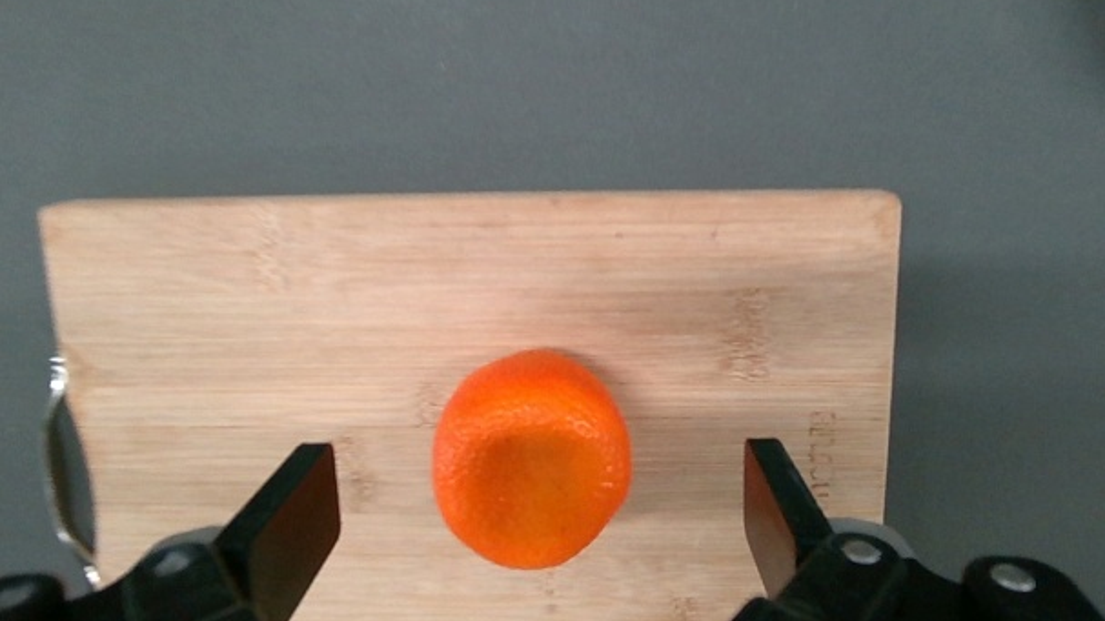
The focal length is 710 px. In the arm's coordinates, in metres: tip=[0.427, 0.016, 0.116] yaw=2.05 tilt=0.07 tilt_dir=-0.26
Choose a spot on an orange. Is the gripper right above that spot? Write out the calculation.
Orange: at (532, 445)
Where the gripper would land: (567, 373)
Gap right in the picture ≈ -0.011 m
Gap up in the picture ≈ -0.018 m
Picture right, in the arm's axes = (cos(yaw), sin(yaw)) = (cos(2.05), sin(2.05)) = (-0.461, 0.887)
Picture up, in the arm's axes = (-sin(yaw), cos(yaw)) = (-0.887, -0.461)
Move = gap right × picture right + gap up × picture up = -0.011 × (-0.461, 0.887) + (-0.018) × (-0.887, -0.461) = (0.021, -0.001) m
Target = tip + move = (0.427, 0.016) + (0.021, -0.001) = (0.448, 0.015) m
Length of the move = √(0.021² + (-0.001)²) = 0.021 m
Lined up (within 0.02 m)? 0.021 ≥ 0.02, so no
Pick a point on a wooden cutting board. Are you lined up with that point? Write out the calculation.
Wooden cutting board: at (232, 330)
Where the gripper would land: (567, 373)
Gap right in the picture ≈ -0.136 m
Gap up in the picture ≈ 0.005 m
Picture right, in the arm's axes = (cos(yaw), sin(yaw)) = (cos(2.05), sin(2.05)) = (-0.461, 0.887)
Picture up, in the arm's axes = (-sin(yaw), cos(yaw)) = (-0.887, -0.461)
Move = gap right × picture right + gap up × picture up = -0.136 × (-0.461, 0.887) + 0.005 × (-0.887, -0.461) = (0.058, -0.123) m
Target = tip + move = (0.427, 0.016) + (0.058, -0.123) = (0.485, -0.107) m
Length of the move = √(0.058² + (-0.123)²) = 0.136 m
Lined up (within 0.02 m)? 0.136 ≥ 0.02, so no
